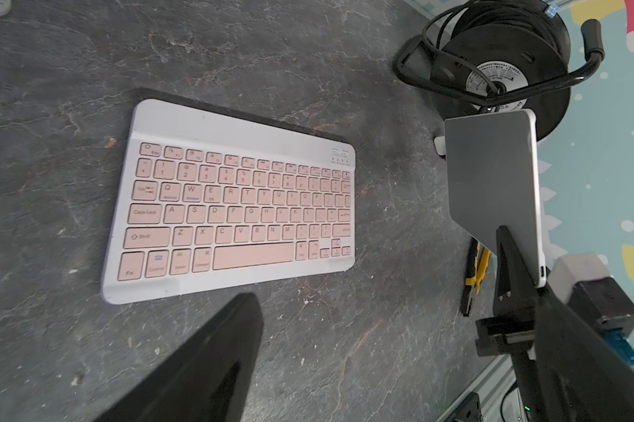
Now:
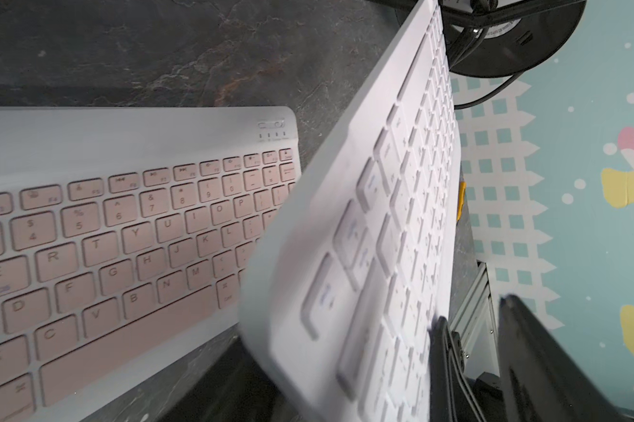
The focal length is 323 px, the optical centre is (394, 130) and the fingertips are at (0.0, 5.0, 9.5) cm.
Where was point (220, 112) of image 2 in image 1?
[314, 139]
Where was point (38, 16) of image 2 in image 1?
[242, 77]
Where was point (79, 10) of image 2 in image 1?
[257, 76]
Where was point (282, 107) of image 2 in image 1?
[348, 145]
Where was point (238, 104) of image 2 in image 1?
[324, 137]
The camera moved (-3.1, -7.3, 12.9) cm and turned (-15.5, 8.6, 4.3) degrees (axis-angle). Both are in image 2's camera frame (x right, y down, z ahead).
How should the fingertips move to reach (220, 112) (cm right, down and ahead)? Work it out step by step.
Match in image 1: (314, 139)
Lens distortion: small
Corrected for the turn = (314, 139) rotated by (15.5, -8.6, -4.3) degrees = (254, 57)
Parallax in y = 57 − 112 = -55 px
Pixels from centre = 57 − 130 = -73 px
Depth = (focal length × move down − pixels from centre × move ahead) ÷ parallax = (323 × (-7.3) − (-73) × 12.9) ÷ (-55) = (-2357.9 − (-941.7)) ÷ (-55) = -1416.2 ÷ (-55) = 25.7 cm
Right of the camera = (x − centre x) × depth ÷ focal length = (220 − 394) × 25.7 ÷ 323 = -13.8 cm
Down from the camera = (y − centre y) × depth ÷ focal length = (112 − 130) × 25.7 ÷ 323 = -1.4 cm
From the fingertips = (right, down, depth) − fingertips = (-13.8, -1.4, 25.7) − (0.0, 5.0, 9.5) = (-13.8, -6.4, 16.2) cm
Between the fingers? no
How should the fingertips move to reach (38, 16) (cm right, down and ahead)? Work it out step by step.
Match in image 1: (242, 77)
Lens distortion: small
Corrected for the turn = (242, 77) rotated by (15.5, -8.6, -4.3) degrees = (153, -13)
Parallax in x = 153 − 38 = 115 px
Pixels from centre = 153 − 394 = -241 px
Depth = (focal length × move right − pixels from centre × move ahead) ÷ parallax = (323 × (-3.1) − (-241) × 12.9) ÷ 115 = (-1001.3 − (-3108.9)) ÷ 115 = 2107.6 ÷ 115 = 18.3 cm
Right of the camera ≈ -20.3 cm
Down from the camera ≈ -6.1 cm
From the fingertips = (right, down, depth) − fingertips = (-20.3, -6.1, 18.3) − (0.0, 5.0, 9.5) = (-20.3, -11.1, 8.8) cm
Between the fingers? no
